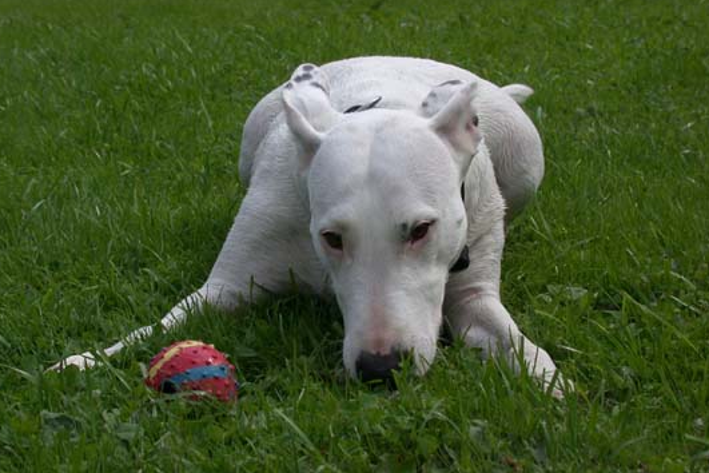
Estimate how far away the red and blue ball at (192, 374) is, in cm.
313.6
